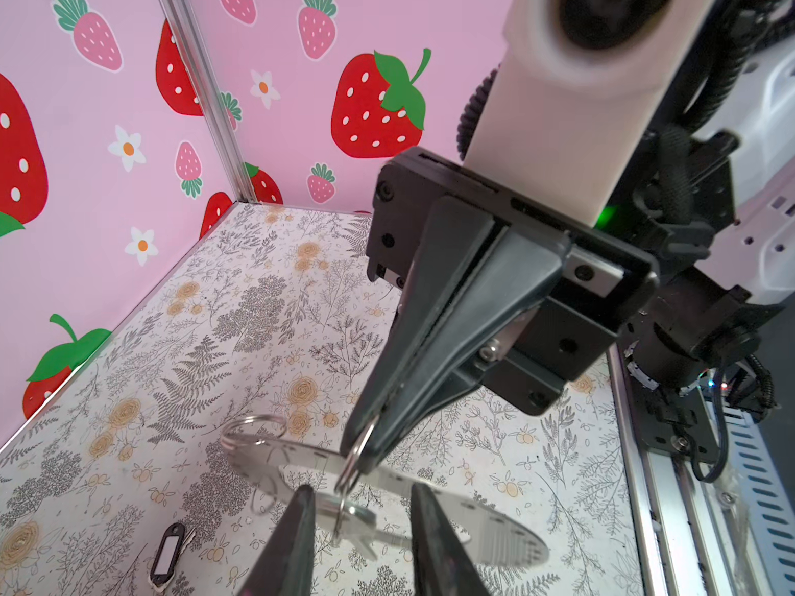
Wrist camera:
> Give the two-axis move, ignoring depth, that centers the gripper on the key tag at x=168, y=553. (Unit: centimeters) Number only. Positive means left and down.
[+19.4, +27.3]
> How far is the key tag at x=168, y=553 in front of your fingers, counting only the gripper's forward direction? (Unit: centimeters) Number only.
14.3
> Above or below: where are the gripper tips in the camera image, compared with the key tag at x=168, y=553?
above
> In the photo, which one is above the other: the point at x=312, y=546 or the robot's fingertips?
the robot's fingertips
